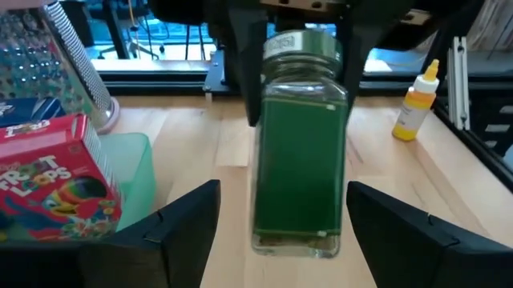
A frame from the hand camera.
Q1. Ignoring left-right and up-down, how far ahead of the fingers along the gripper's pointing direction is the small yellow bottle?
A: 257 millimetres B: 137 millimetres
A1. A: 257 millimetres

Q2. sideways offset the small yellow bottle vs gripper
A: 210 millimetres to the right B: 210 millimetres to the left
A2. A: 210 millimetres to the right

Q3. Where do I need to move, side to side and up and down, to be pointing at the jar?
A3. 9 millimetres to the right, 16 millimetres up

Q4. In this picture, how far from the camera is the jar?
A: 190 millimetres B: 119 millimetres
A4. B: 119 millimetres

